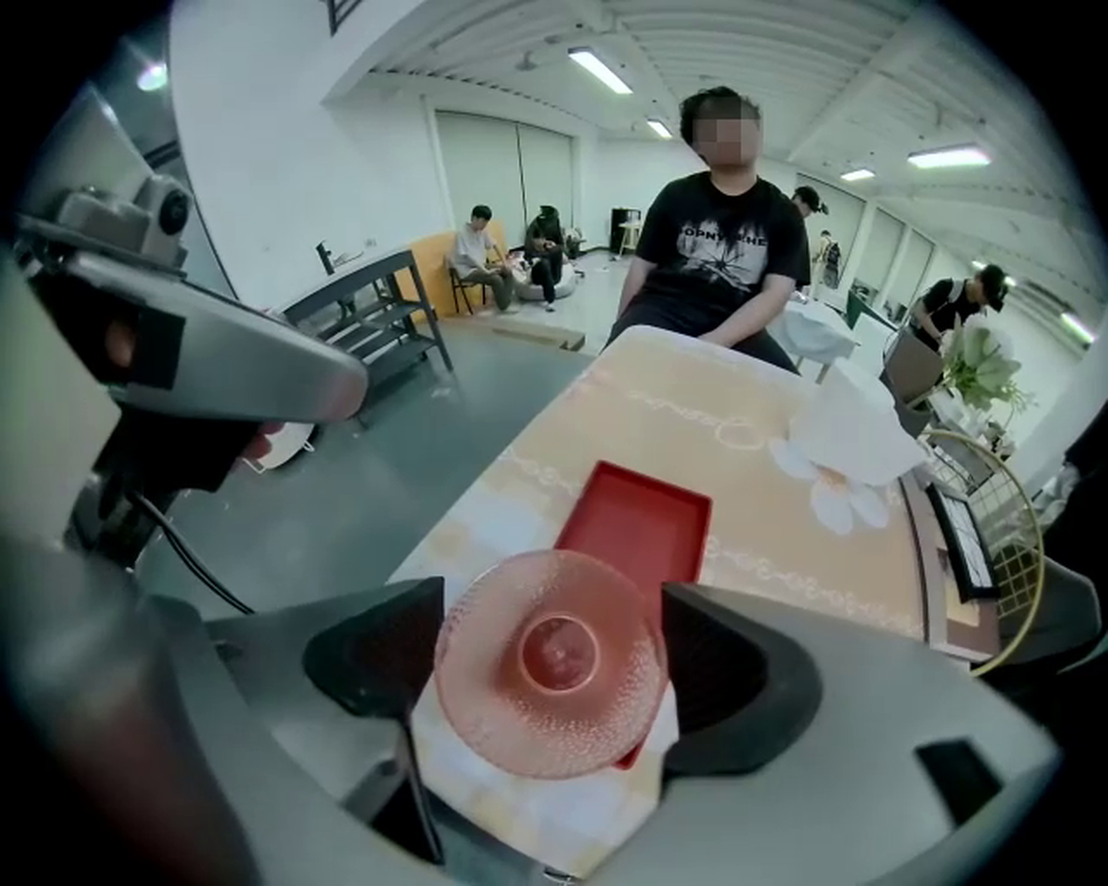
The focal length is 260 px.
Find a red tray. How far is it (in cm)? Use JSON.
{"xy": [655, 507], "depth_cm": 20.3}
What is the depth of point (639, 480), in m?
0.214
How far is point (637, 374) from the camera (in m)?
0.336
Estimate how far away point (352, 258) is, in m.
1.269
